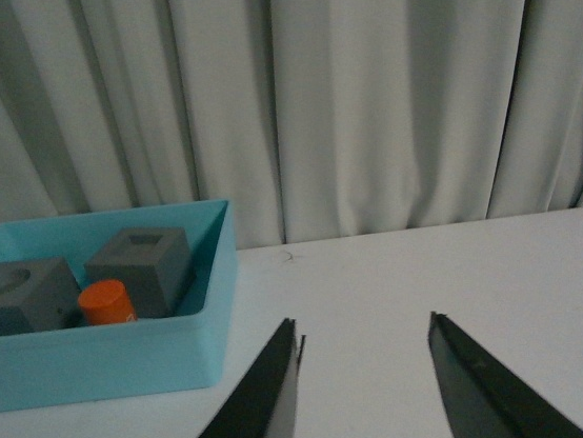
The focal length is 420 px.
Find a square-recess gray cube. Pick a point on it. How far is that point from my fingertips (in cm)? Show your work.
Where the fingertips would meet: pixel (344, 325), depth ≈ 10.0 cm
Square-recess gray cube: pixel (148, 258), depth ≈ 48.7 cm
Ahead = object depth − fingertip depth = 48.7 − 10.0 = 38.7 cm
Right of the fingertips ≈ -19.8 cm
Down from the fingertips ≈ 0.9 cm
Distance = √(ahead² + right² + down²) = √(38.7² + (-19.8)² + 0.9²) = 43.5 cm
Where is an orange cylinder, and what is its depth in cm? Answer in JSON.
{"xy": [104, 302], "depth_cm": 43.0}
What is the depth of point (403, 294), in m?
0.54
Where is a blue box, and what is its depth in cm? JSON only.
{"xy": [175, 353], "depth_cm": 39.4}
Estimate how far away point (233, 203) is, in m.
0.61
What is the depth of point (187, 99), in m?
0.52
